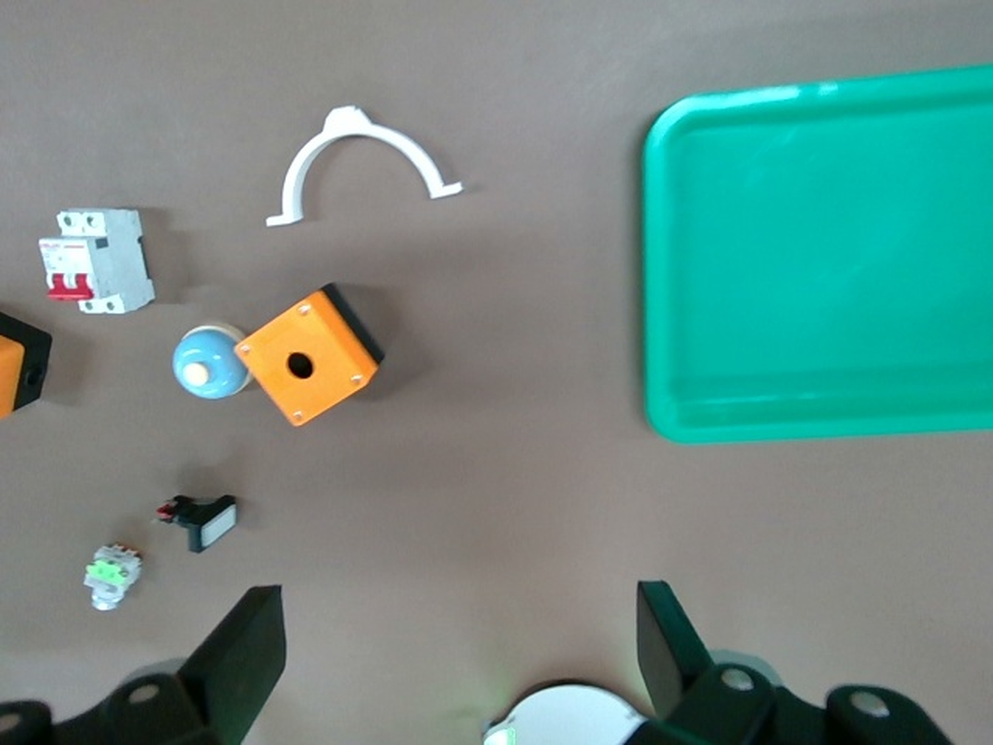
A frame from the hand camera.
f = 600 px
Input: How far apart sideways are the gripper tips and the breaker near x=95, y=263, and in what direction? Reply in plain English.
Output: The lateral shift required before the jaws line up with the breaker near x=95, y=263 is 28.4 cm left.
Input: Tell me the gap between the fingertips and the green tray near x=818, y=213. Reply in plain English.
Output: The gap between the jaw tips and the green tray is about 42.3 cm.
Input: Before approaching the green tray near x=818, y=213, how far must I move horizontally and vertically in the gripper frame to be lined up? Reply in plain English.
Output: In the gripper's own frame, pointing the fingers straight at the green tray near x=818, y=213 calls for a shift of 25.5 cm right and 14.8 cm up.
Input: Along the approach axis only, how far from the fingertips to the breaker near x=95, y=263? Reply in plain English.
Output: Looking down the gripper's axis, the fingertips are behind the breaker near x=95, y=263 by 29.0 cm.
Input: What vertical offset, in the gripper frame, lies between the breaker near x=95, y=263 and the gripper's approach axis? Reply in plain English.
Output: In the gripper frame, the breaker near x=95, y=263's up/down displacement from the approach line is 10.9 cm up.
